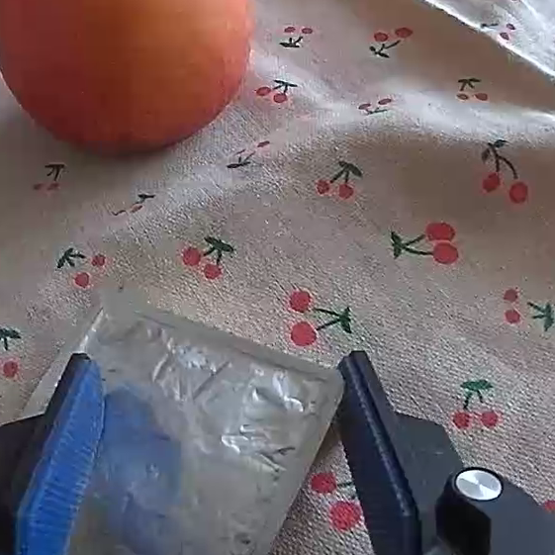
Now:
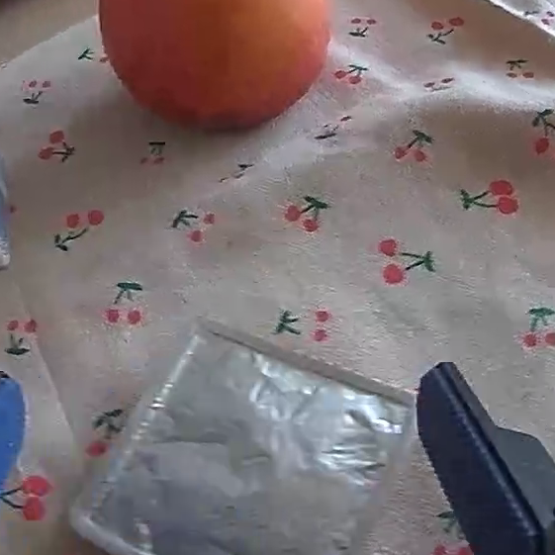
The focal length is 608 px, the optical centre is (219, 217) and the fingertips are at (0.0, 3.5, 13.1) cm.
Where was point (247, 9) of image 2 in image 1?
[150, 17]
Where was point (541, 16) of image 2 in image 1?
[500, 29]
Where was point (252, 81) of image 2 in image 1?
[156, 99]
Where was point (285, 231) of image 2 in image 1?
[182, 277]
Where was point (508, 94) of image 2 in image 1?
[456, 120]
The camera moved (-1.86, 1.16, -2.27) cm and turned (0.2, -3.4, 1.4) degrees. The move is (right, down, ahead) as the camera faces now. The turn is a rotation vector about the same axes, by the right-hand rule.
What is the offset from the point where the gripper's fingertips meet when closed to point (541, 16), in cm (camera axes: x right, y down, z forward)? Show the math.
In image 1: (500, 29)
Lens distortion: too large to triangulate
Depth ≈ 19.6 cm
Right of the camera ≈ 12.1 cm
Down from the camera ≈ -7.5 cm
Offset = (right, down, depth) - fingertips = (12.1, -7.5, 19.6) - (0.0, 3.5, 13.1) = (12.1, -11.0, 6.5) cm
If I closed now, would that point be between the fingertips? no
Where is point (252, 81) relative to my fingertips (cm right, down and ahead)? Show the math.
In image 1: (156, 99)
Lens distortion: small
With the camera's turn undone = (156, 99) rotated by (-0.2, 3.4, -1.4) degrees = (189, 103)
Parallax in x = 189 - 252 = -63 px
Pixels from centre = 189 - 219 = -30 px
Depth = (focal length × move right - pixels from centre × move ahead) / parallax = (608 × (-1.86) - (-30) × (-2.27)) / (-63) = (-1130.88 - 68.1) / (-63) = -1198.98 / (-63) = 19.0 cm
Right of the camera = (x - centre x) × depth / focal length = (252 - 219) × 19.0 / 608 = 1.0 cm
Down from the camera = (y - centre y) × depth / focal length = (81 - 217) × 19.0 / 608 = -4.2 cm
Offset = (right, down, depth) - fingertips = (1.0, -4.2, 19.0) - (0.0, 3.5, 13.1) = (1.0, -7.7, 5.9) cm
If I closed now, would that point be between the fingertips? no
